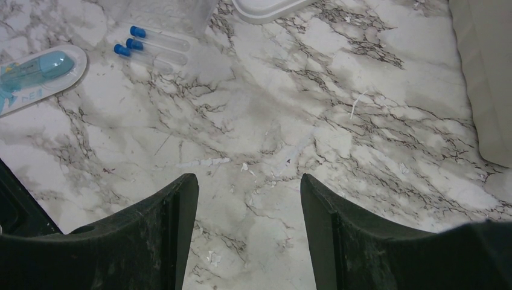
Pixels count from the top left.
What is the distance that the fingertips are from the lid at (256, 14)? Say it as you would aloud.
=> Twenty-six centimetres.
